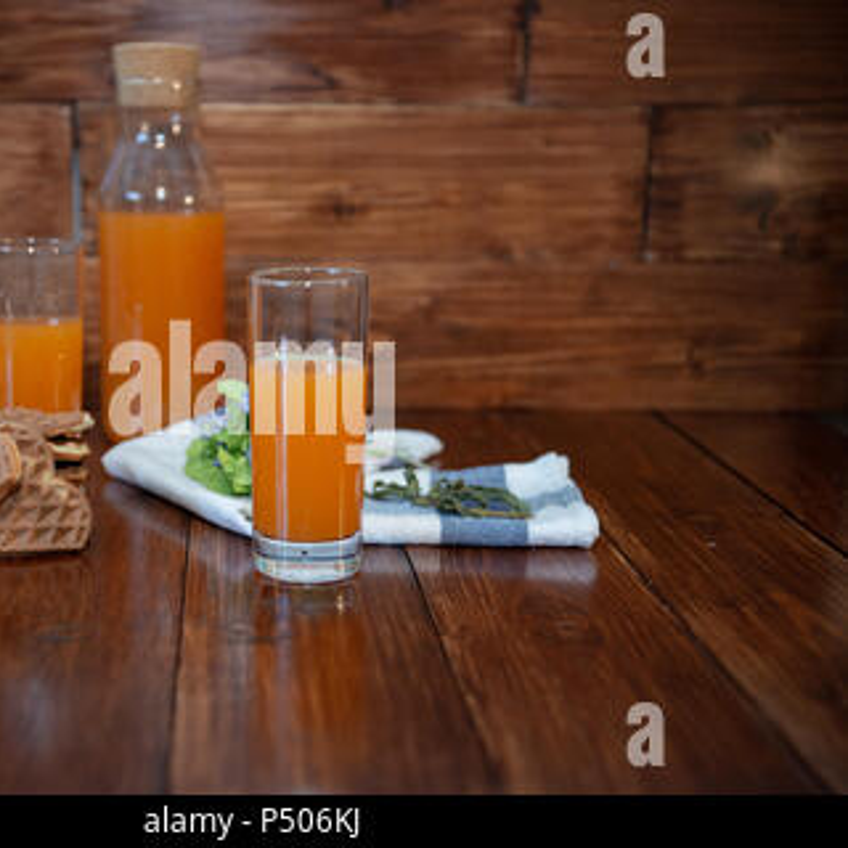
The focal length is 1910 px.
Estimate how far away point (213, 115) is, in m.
1.255
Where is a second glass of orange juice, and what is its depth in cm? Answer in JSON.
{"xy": [308, 420], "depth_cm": 91.8}
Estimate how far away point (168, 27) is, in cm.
124.1
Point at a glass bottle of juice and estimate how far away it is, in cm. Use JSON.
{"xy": [157, 239], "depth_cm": 115.7}
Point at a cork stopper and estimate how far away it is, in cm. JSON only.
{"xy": [157, 75], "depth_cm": 113.2}
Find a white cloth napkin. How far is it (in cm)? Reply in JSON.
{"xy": [380, 518], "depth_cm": 98.6}
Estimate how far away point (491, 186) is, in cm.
127.0
